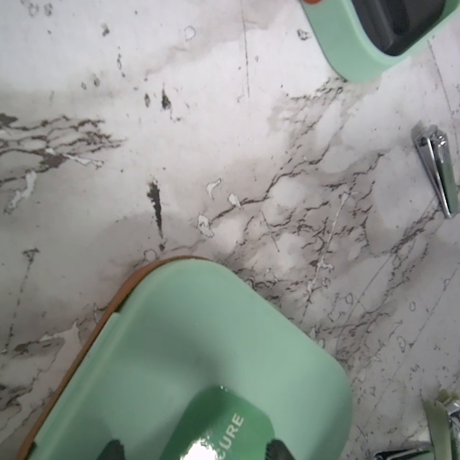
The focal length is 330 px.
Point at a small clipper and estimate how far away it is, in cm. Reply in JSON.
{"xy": [430, 139], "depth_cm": 17.6}
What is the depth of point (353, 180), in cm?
15.8
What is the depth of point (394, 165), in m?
0.17
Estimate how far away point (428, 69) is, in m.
0.18
